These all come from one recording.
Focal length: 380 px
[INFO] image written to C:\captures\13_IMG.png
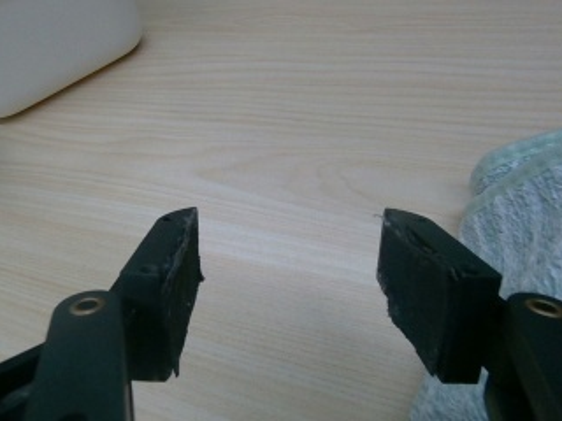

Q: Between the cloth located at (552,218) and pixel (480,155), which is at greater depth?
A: pixel (480,155)
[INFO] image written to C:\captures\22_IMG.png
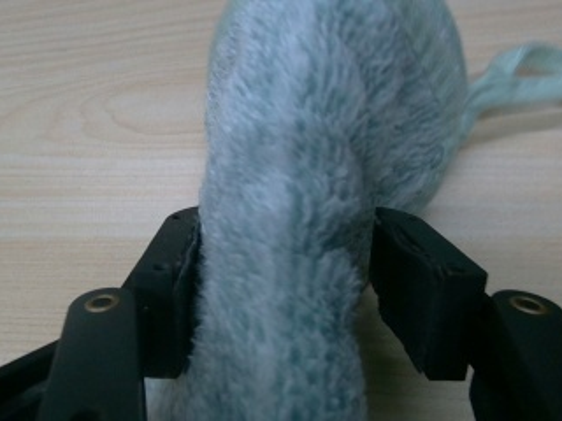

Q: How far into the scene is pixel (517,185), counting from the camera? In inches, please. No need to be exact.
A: 5 in
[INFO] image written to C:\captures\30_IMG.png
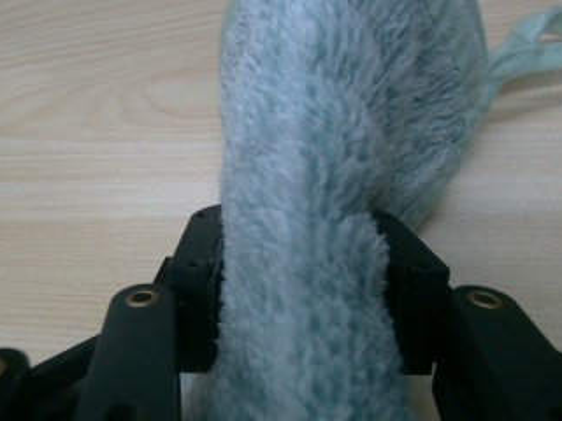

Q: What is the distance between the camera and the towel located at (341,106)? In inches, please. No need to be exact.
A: 3 in
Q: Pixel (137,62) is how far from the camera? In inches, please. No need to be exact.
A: 8 in
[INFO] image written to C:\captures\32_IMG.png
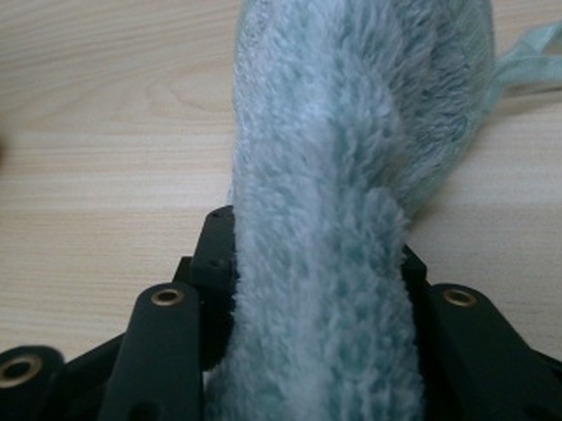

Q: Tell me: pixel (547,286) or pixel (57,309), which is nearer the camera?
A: pixel (547,286)
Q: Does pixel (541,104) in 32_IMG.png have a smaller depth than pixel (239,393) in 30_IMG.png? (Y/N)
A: N
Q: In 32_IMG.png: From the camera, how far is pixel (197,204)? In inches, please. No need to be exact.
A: 6 in
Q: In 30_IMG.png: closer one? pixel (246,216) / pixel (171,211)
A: pixel (246,216)
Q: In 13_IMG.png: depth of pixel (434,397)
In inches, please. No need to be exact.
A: 5 in
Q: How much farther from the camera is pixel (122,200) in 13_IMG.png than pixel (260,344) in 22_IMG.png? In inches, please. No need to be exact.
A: 7 in
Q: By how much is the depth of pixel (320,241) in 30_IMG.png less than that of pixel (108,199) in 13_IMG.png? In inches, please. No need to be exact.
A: 7 in
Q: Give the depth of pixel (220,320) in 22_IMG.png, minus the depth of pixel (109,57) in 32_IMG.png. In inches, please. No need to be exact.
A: -6 in
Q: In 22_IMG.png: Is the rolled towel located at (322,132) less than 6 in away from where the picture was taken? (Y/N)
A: Y
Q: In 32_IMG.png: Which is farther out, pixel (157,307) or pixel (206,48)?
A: pixel (206,48)
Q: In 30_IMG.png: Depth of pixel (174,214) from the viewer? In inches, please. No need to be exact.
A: 6 in
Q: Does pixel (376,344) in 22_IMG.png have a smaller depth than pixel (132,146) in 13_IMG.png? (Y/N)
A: Y
